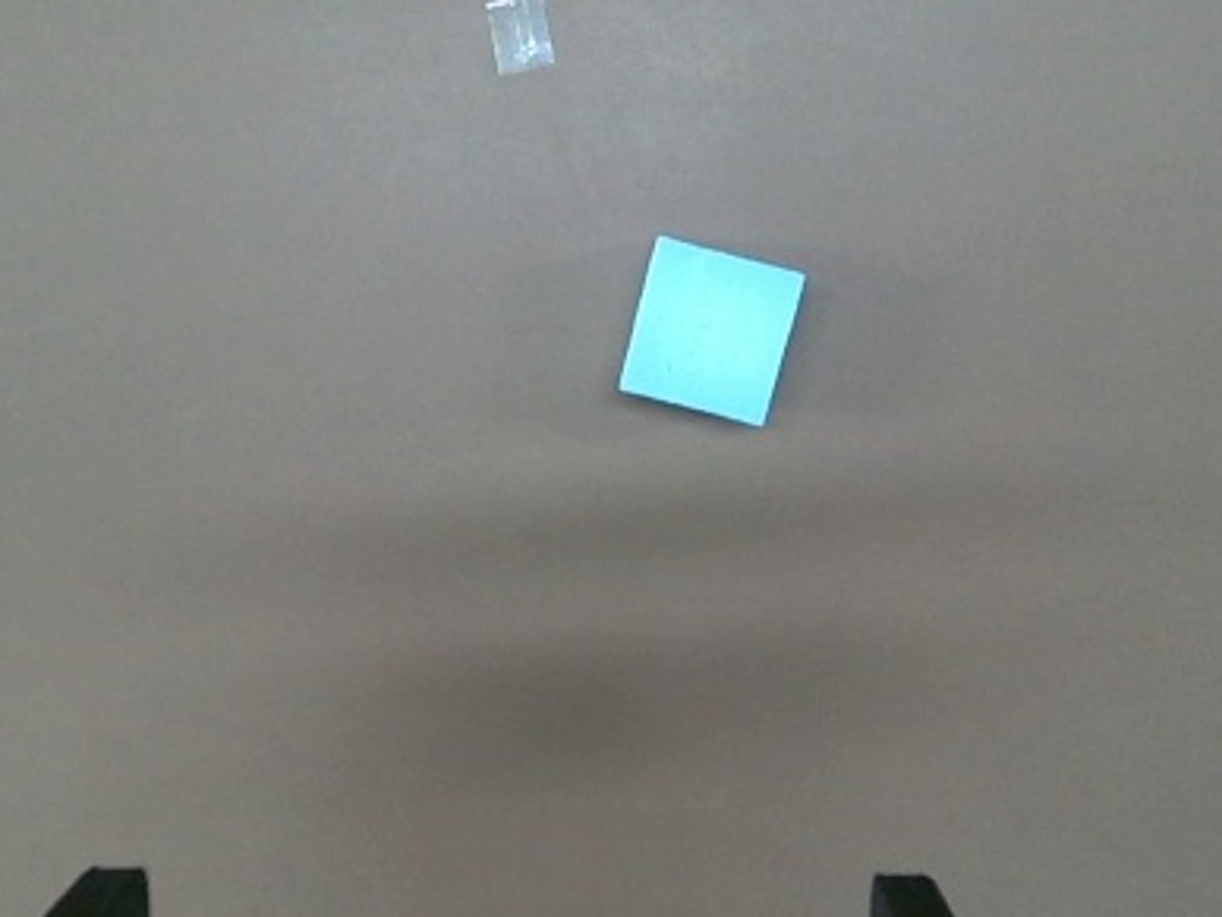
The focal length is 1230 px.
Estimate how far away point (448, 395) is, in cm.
53.6
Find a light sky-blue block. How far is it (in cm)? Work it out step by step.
Pixel: (713, 326)
Opposite edges: (691, 407), (730, 257)
Size in pixels = √((730 − 691)² + (407 − 257)²) = 155 px
Real size ≈ 6.2 cm
Depth = focal length × real size / size in pixels = 1230 × 6.2 / 155 = 49.2 cm
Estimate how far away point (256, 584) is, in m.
0.554
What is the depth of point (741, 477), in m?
0.538
